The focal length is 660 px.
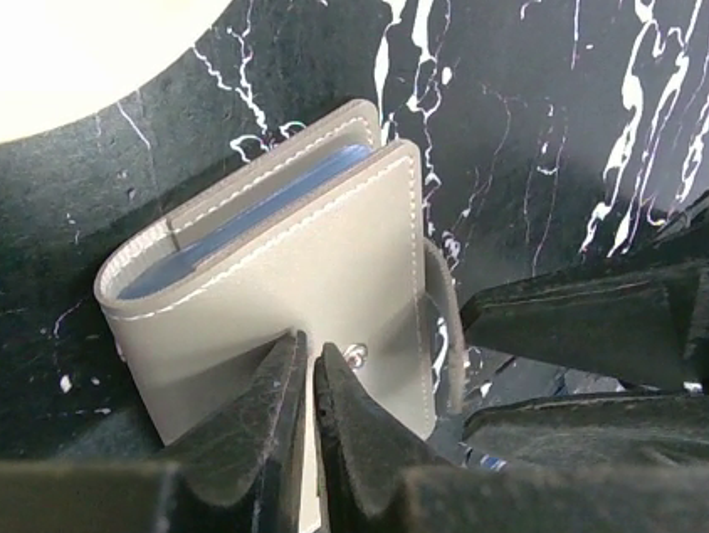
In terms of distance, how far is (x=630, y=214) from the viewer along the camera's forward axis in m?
0.333

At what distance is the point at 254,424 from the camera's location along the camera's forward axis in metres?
0.092

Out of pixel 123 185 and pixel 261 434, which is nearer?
pixel 261 434

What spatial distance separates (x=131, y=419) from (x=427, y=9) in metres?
0.118

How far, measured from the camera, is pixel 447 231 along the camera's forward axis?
8.26 inches

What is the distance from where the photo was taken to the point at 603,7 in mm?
223

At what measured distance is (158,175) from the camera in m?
0.123

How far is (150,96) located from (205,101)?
1.2cm

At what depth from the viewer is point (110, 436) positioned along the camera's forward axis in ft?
0.462

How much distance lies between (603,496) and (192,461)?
0.186ft

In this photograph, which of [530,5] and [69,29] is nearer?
[69,29]

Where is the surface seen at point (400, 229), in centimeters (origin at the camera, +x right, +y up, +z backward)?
(1.0, 0.8, -15.0)

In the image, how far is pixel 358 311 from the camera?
0.154 metres

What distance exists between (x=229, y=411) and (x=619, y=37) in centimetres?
21.0

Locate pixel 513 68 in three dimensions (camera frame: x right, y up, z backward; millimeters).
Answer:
(47, 59, -198)

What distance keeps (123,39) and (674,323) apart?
0.144 metres

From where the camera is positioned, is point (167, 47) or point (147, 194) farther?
point (147, 194)

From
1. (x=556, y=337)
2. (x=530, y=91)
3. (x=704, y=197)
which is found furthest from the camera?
(x=704, y=197)

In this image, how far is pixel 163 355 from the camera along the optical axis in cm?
12.1

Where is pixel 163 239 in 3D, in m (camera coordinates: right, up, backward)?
(-0.037, 0.005, -0.126)

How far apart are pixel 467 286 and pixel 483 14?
0.312 ft

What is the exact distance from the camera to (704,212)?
1.441 feet

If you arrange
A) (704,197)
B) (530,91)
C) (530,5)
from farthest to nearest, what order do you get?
1. (704,197)
2. (530,91)
3. (530,5)
